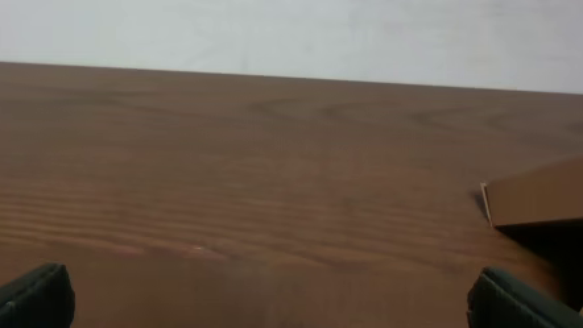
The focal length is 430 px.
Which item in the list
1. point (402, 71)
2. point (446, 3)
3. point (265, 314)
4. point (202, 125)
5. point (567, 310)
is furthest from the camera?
point (402, 71)

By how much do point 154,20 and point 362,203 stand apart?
0.388 m

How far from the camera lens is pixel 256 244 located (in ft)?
1.122

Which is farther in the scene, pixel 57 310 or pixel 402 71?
pixel 402 71

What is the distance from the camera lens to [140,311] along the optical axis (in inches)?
11.14

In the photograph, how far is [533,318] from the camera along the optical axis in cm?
7.7

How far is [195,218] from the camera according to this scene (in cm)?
36.2

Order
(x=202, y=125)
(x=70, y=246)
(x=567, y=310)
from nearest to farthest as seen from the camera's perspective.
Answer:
(x=567, y=310)
(x=70, y=246)
(x=202, y=125)

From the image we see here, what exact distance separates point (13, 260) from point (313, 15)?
1.440ft

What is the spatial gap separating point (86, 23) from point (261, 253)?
448mm

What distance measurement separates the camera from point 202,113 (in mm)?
514

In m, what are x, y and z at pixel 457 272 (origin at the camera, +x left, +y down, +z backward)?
(-0.123, 0.080, -0.332)

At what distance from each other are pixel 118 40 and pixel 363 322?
0.506 m

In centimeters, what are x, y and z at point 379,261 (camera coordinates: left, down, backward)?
(-6.6, 7.4, -33.6)

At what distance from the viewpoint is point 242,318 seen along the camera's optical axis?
285 mm

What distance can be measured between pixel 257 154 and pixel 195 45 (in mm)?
236

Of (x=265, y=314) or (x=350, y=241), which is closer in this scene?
(x=265, y=314)

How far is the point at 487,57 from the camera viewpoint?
1.946 ft

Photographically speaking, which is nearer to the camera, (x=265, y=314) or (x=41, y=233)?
(x=265, y=314)

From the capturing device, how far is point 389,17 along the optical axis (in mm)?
563

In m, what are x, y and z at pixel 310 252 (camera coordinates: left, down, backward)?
(-0.014, 0.068, -0.338)

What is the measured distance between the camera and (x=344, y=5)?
555mm

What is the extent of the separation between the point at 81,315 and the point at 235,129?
263 mm
